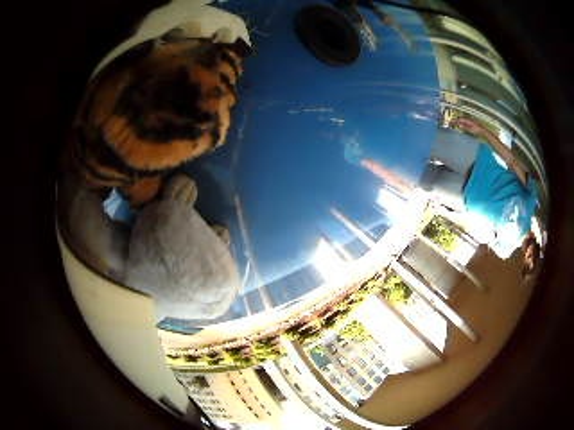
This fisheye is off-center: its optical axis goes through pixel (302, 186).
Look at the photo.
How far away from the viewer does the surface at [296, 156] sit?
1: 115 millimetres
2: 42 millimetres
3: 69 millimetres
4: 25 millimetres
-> 1
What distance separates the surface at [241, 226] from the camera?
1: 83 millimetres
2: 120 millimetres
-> 2
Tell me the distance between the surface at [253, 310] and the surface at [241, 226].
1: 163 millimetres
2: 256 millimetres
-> 2
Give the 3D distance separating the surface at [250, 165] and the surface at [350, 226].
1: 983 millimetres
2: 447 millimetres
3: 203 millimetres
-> 3
